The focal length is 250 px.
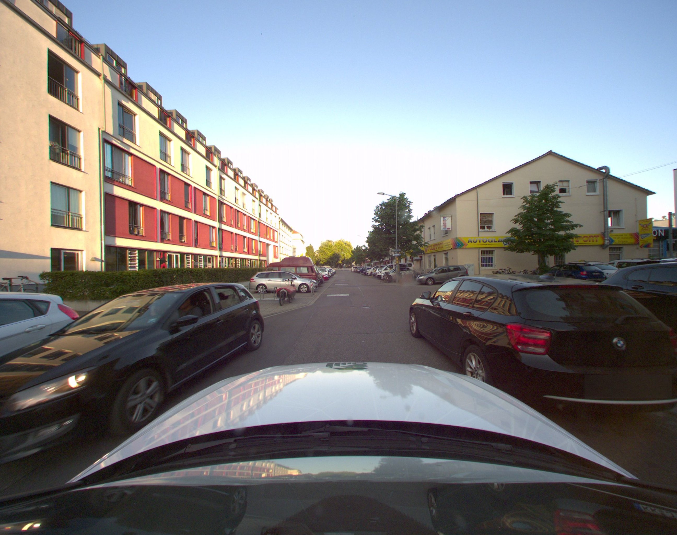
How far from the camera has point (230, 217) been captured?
35.5 metres

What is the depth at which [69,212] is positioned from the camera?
14506 millimetres

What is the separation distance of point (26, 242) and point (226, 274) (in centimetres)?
963

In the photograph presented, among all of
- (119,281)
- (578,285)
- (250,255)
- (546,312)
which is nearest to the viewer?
(546,312)

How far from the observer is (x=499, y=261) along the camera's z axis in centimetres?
2393

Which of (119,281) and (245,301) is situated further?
(119,281)

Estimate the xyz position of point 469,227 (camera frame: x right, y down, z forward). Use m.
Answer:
(11.93, -3.59, 23.97)

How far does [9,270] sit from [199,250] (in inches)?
617

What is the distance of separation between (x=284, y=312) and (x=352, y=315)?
2758 mm

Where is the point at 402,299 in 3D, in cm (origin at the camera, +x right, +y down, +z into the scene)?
(278, 154, 1191)

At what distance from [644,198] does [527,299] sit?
34.5 metres

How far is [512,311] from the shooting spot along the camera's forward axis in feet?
8.64

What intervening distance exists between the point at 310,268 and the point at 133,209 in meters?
14.2

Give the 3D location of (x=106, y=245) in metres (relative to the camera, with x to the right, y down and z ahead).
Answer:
(-15.58, -1.31, 16.68)

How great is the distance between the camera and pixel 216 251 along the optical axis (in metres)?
30.9

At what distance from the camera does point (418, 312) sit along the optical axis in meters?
5.18

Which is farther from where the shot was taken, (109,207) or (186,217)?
(186,217)

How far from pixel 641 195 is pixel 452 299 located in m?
33.7

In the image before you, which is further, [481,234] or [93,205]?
[481,234]

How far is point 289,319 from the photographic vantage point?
25.7 ft

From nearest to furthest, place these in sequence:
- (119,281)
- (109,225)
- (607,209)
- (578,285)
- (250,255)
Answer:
(578,285) → (119,281) → (109,225) → (607,209) → (250,255)

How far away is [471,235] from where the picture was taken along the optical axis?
2396 centimetres

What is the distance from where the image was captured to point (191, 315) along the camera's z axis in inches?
137
